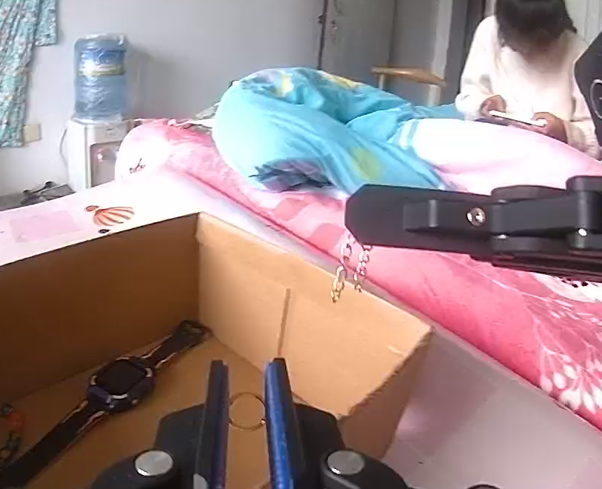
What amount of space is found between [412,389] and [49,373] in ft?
0.845

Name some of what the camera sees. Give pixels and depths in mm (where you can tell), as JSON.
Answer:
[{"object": "dark watch", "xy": [121, 384], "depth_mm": 299}, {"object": "person", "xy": [529, 65], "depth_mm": 1046}, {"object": "gold chain earring", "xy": [339, 278]}, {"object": "thin gold ring", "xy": [245, 411]}, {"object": "pink cover", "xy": [462, 302], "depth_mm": 452}]

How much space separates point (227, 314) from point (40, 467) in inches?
7.61

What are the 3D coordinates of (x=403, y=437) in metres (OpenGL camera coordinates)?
(0.079, -0.140, -0.310)

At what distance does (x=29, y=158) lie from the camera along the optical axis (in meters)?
1.874

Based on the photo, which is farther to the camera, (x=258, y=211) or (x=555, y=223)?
(x=258, y=211)

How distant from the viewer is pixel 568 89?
1.025 metres

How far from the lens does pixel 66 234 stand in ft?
1.766

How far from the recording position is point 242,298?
1.154 ft

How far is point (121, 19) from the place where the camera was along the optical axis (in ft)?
6.164

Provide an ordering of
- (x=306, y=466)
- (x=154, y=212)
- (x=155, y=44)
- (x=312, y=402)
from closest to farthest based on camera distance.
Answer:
1. (x=306, y=466)
2. (x=312, y=402)
3. (x=154, y=212)
4. (x=155, y=44)

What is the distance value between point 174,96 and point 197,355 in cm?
212.1

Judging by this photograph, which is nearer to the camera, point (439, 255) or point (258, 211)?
point (439, 255)

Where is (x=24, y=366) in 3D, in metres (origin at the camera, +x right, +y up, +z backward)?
(-0.196, -0.087, -0.273)

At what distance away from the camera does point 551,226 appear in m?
0.089

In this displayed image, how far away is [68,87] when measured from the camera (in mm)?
1862

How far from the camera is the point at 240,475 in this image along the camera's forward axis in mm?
264

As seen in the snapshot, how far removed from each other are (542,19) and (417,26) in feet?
8.050
